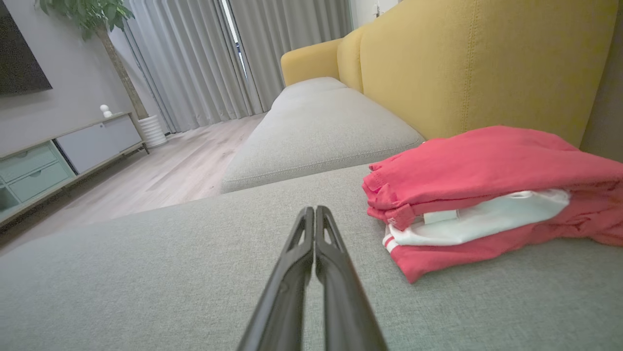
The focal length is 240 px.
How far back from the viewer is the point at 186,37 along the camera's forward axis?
309.3 cm

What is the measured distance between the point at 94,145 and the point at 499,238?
2.848 metres

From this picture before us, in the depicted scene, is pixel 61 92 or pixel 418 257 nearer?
pixel 418 257

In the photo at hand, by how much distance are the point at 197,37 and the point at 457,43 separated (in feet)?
11.978

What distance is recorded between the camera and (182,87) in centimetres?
338.0

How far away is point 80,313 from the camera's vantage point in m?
0.235

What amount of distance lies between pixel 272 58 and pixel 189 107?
1409 millimetres

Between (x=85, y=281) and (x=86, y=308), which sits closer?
(x=86, y=308)

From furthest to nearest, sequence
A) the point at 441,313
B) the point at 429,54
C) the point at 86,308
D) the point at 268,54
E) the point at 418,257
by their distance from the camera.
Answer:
1. the point at 268,54
2. the point at 429,54
3. the point at 86,308
4. the point at 418,257
5. the point at 441,313

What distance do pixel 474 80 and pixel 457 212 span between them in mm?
402

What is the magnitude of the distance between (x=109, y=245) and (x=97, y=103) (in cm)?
317.4

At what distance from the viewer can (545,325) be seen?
14.8 cm

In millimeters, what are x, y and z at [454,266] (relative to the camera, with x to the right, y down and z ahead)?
(118, 59, 197)

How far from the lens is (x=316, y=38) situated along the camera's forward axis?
3116mm

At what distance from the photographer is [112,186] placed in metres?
1.955

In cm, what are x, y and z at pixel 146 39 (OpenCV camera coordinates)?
(-219.2, -206.2, 308.6)

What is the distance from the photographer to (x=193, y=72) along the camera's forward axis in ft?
10.748

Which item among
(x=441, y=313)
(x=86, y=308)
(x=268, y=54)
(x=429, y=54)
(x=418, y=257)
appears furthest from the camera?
(x=268, y=54)

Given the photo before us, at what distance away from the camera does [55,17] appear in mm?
2163

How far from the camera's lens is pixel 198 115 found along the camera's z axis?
356.1 cm

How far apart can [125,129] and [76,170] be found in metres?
0.739

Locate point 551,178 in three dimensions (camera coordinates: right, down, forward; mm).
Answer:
(179, -13, 173)

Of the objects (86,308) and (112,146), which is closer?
(86,308)
